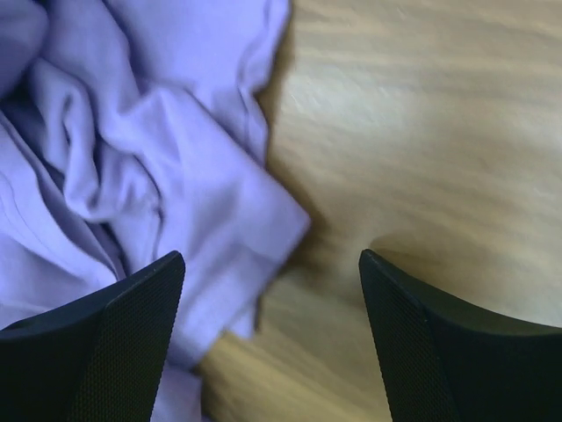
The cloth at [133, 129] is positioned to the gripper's left.
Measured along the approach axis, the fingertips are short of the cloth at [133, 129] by 2.1 inches.
